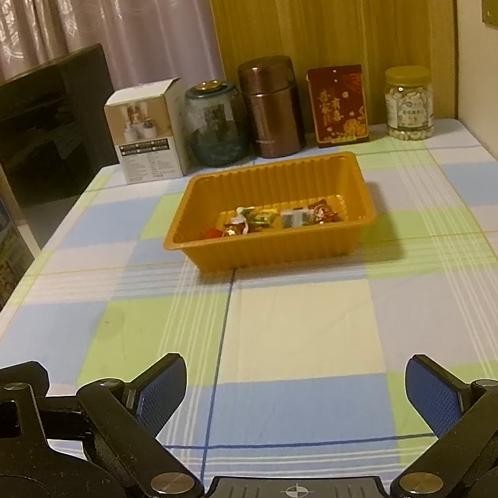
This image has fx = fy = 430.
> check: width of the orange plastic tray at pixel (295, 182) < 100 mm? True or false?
False
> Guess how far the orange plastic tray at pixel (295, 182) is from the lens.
About 26.7 in
